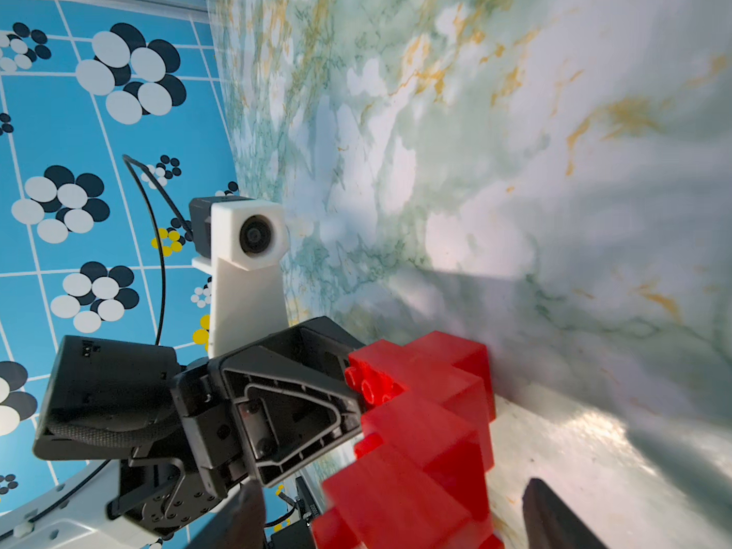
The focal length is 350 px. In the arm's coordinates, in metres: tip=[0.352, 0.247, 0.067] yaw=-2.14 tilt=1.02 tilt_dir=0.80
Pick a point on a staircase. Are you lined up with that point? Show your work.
Staircase: pixel (422, 482)
Going straight down, the gripper lands at: (386, 499)
Offset right in the picture ≈ 0.008 m
Offset up in the picture ≈ 0.008 m
Picture right, in the arm's axes = (cos(yaw), sin(yaw)) = (cos(-2.14), sin(-2.14)) = (-0.539, -0.842)
Picture up, in the arm's axes = (-sin(yaw), cos(yaw)) = (0.842, -0.539)
Move = offset right * picture right + offset up * picture up = 0.008 * (-0.539, -0.842) + 0.008 * (0.842, -0.539) = (0.002, -0.011) m
Target = tip + move = (0.352, 0.247) + (0.002, -0.011) = (0.354, 0.236) m
Length of the move = sqrt(0.002^2 + (-0.011)^2) = 0.011 m
Lined up (within 0.02 m)? 0.011 < 0.02, so yes
